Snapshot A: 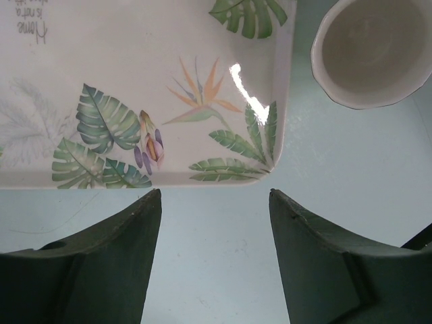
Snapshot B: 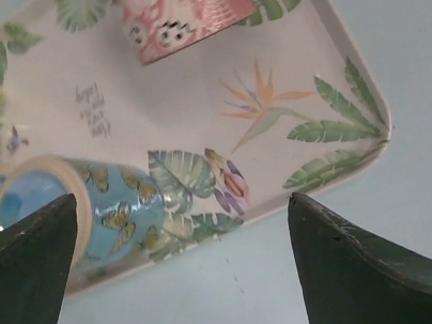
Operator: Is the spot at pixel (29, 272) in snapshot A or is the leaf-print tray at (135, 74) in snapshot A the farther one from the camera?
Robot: the leaf-print tray at (135, 74) in snapshot A
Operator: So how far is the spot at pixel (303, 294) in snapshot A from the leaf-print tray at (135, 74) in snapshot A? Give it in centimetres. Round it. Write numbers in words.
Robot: twenty-three centimetres
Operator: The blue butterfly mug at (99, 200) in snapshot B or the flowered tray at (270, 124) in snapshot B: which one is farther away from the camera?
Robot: the flowered tray
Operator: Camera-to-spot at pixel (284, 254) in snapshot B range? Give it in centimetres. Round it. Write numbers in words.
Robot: thirty-four centimetres
